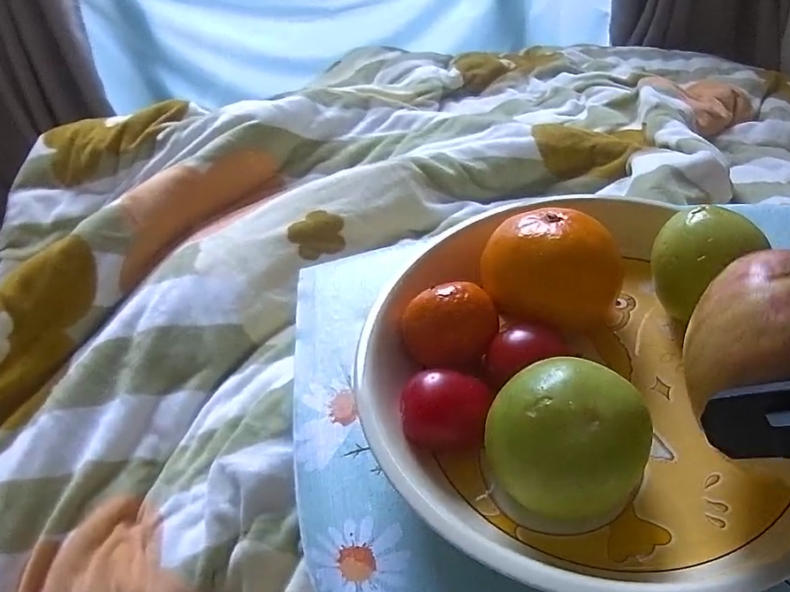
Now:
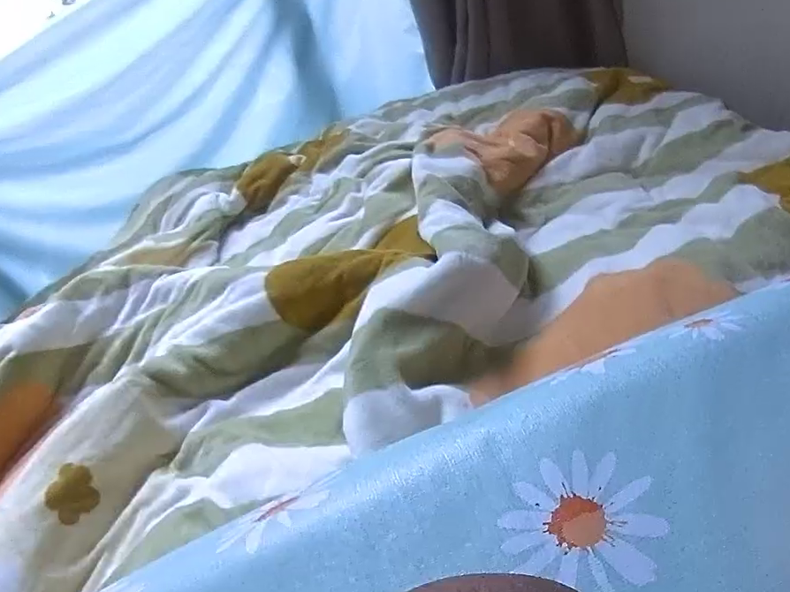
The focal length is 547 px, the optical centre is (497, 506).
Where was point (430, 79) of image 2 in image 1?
[609, 36]
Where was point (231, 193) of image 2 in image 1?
[451, 71]
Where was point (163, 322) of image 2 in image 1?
[406, 141]
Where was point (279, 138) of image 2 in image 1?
[469, 46]
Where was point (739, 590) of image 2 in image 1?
out of view
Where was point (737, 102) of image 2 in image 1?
out of view
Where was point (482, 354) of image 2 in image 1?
hidden
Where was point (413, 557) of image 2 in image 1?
out of view
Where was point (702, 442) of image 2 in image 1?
out of view
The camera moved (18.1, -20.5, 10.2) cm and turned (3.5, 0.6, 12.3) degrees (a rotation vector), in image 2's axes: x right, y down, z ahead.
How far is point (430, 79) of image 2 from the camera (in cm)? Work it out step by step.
In image 1: (609, 36)
Lens distortion: too large to triangulate
Depth ≈ 100.7 cm
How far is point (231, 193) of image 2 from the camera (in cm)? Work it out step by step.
In image 1: (451, 71)
Lens distortion: too large to triangulate
Depth ≈ 72.0 cm
